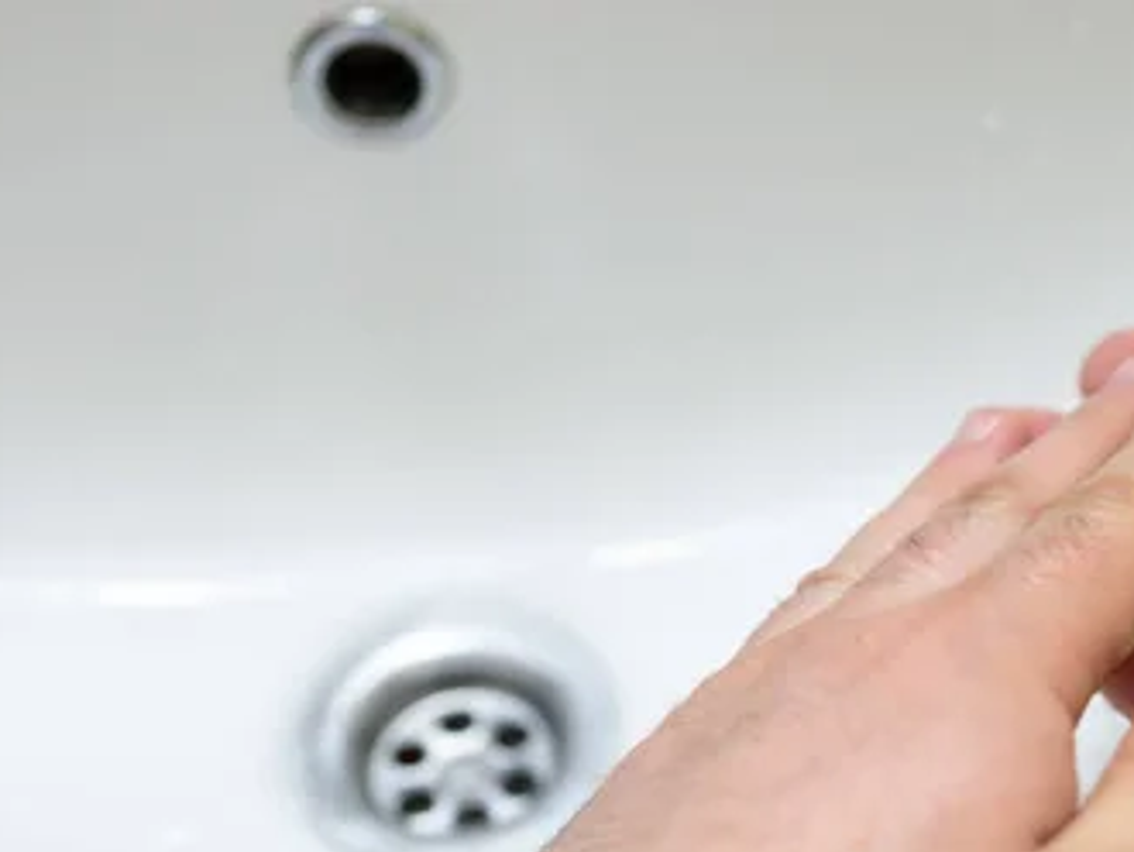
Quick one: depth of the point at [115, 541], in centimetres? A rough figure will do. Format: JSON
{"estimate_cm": 73}

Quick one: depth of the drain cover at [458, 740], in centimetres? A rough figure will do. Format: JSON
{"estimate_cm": 73}

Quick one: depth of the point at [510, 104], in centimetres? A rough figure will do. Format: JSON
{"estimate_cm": 68}

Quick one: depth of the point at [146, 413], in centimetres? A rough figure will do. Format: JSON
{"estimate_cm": 72}

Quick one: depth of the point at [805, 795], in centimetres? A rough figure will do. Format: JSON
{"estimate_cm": 57}

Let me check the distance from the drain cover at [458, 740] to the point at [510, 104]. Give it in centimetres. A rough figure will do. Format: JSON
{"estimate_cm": 14}

